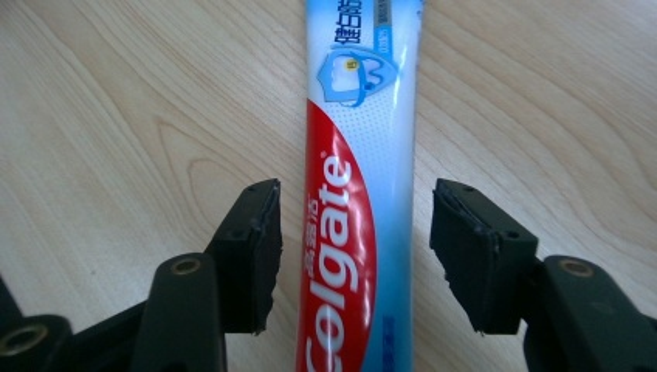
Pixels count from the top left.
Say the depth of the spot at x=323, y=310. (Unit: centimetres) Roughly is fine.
10cm, roughly.
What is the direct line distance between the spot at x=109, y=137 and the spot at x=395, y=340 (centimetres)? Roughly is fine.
My estimate is 16cm.
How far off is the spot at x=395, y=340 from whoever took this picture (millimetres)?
Approximately 95mm.
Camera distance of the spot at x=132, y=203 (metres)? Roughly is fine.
Depth: 0.16m.
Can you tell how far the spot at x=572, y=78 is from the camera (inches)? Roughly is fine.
6in.
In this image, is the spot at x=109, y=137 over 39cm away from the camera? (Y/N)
N
